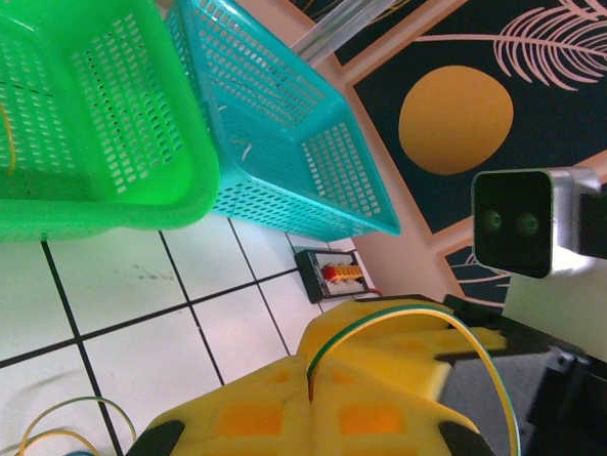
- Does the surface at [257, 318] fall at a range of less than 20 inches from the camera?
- yes
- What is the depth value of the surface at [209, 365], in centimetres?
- around 33.1 centimetres
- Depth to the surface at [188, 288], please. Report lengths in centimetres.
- around 35.2 centimetres
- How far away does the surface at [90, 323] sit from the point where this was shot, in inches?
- around 10.6 inches
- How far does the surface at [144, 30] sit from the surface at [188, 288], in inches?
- around 8.4 inches
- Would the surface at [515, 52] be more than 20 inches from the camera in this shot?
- yes
